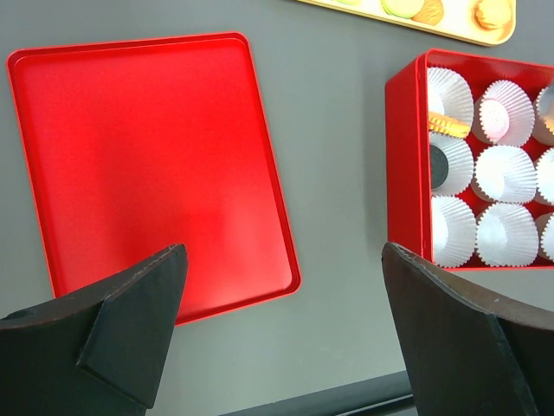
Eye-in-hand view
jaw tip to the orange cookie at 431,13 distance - 0.359 metres
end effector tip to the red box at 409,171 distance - 0.209 metres
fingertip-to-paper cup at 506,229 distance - 0.316 metres
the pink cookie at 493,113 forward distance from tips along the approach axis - 0.239 metres
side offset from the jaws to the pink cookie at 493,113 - 0.231 metres right
